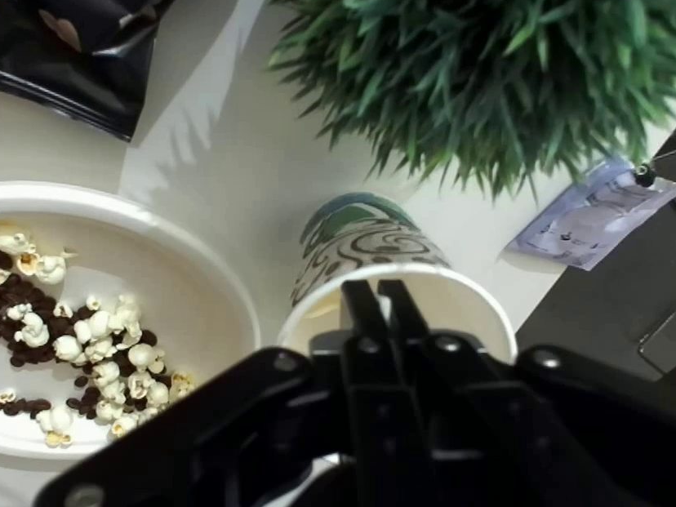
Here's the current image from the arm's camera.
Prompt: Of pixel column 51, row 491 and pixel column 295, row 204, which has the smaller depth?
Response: Pixel column 51, row 491 is the nearer one.

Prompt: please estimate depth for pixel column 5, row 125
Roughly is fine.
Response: Close to 0.24 meters.

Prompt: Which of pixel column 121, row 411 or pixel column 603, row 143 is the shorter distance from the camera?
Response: It's pixel column 603, row 143.

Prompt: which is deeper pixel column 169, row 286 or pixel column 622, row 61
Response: That would be pixel column 169, row 286.

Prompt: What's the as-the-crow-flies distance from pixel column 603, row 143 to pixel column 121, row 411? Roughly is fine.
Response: 0.32 meters or so.

